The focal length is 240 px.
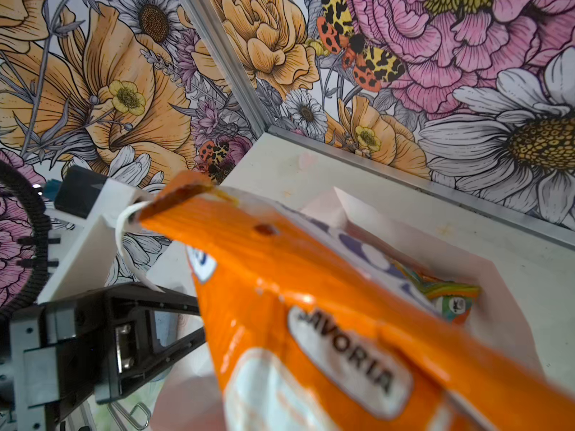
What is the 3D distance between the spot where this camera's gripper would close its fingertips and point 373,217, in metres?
0.117

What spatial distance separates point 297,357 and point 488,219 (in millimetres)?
458

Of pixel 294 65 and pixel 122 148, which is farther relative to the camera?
pixel 122 148

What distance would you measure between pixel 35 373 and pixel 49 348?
0.48 inches

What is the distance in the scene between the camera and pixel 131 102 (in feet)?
1.710

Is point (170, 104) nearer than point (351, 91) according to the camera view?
No

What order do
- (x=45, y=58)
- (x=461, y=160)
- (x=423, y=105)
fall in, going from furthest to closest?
(x=45, y=58), (x=461, y=160), (x=423, y=105)

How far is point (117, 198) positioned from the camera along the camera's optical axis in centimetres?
17.2

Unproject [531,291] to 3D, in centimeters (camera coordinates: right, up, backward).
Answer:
(34.1, -9.9, -31.2)

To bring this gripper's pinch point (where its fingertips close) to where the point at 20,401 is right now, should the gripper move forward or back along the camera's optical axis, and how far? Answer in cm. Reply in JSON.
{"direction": "forward", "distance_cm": 3.2}

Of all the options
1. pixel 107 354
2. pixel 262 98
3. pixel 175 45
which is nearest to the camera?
pixel 107 354

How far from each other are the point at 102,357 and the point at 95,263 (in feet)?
0.192

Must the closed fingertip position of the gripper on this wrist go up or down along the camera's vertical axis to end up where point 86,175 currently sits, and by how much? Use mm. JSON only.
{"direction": "up", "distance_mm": 79}

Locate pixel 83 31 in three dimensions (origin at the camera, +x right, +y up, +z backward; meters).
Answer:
(-0.339, 0.288, -0.442)

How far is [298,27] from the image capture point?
1.375 ft

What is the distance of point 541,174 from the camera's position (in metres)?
0.314

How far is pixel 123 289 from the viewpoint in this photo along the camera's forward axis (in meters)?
0.170

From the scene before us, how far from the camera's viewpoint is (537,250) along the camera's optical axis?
33.1cm

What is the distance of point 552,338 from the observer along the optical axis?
28.1 centimetres

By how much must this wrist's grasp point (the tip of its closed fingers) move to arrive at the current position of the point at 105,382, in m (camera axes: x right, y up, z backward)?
(-0.118, -0.043, -0.061)

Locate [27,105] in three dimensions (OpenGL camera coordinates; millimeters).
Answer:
(-420, 167, -428)

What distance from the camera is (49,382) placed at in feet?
0.418

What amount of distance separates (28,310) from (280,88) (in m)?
0.568

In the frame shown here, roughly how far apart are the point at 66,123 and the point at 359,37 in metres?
0.520

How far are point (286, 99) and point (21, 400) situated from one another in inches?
23.93

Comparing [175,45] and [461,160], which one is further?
[175,45]

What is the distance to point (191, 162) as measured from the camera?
2.157 feet
